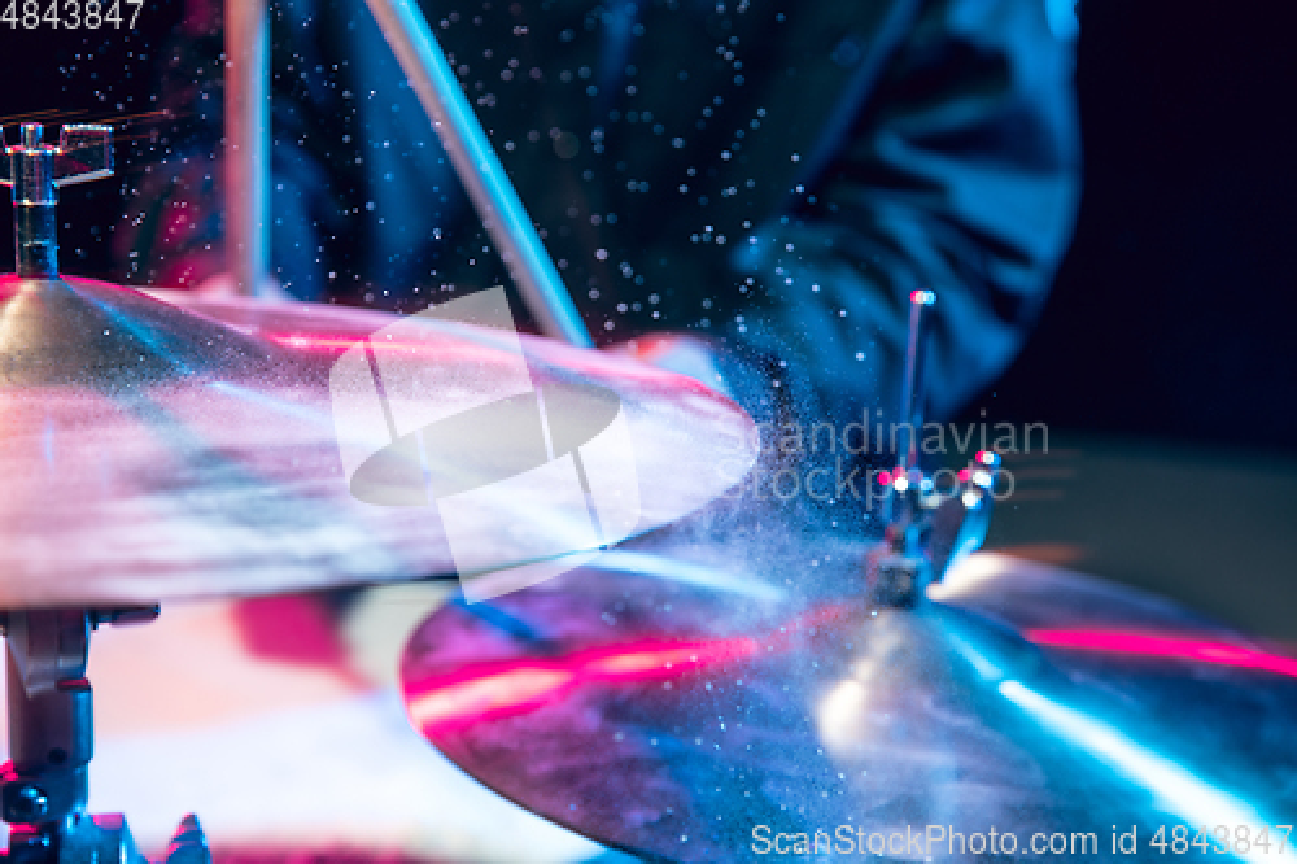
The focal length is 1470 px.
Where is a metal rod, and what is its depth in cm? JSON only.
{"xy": [916, 374], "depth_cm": 59.9}
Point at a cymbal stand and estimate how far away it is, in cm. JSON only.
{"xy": [919, 496], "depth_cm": 61.8}
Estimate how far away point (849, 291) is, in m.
0.73
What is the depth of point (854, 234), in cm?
76.9
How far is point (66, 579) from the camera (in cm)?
35.8
